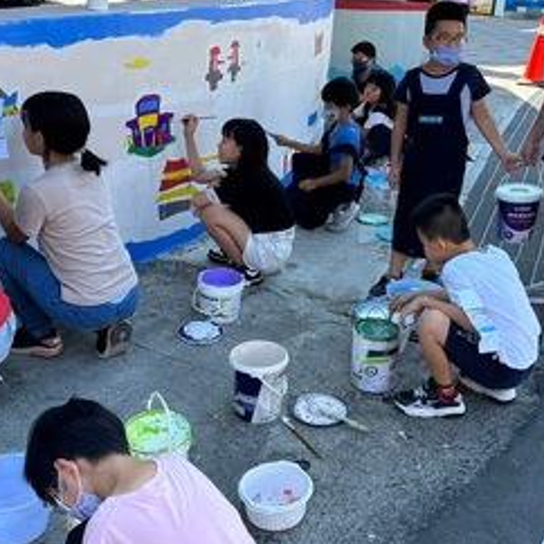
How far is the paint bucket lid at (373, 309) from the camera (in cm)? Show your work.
Opposite edges: (352, 312), (390, 311)
Physical size ≈ 18.2 cm
Size in the image = √((390 − 352)² + (312 − 311)²) = 38 px
Focal length ≈ 810 px
Depth = focal length × physical size / size in the image = 810 × 18.2 / 38 = 387.9 cm
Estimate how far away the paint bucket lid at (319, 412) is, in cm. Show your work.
Opposite edges: (292, 406), (347, 413)
Physical size ≈ 25.0 cm
Size in the image = √((347 − 292)² + (413 − 406)²) = 55 px
Depth = focal length × physical size / size in the image = 810 × 25.0 / 55 = 368.2 cm
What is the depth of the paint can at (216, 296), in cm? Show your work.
Opposite edges: (219, 266), (220, 326)
Physical size ≈ 31.9 cm
Size in the image = √((220 − 219)² + (326 − 266)²) = 60 px
Depth = focal length × physical size / size in the image = 810 × 31.9 / 60 = 430.6 cm
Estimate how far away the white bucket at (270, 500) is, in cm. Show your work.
Opposite edges: (236, 490), (314, 490)
Physical size ≈ 29.2 cm
Size in the image = 314 − 236 = 78 px
Depth = focal length × physical size / size in the image = 810 × 29.2 / 78 = 303.2 cm
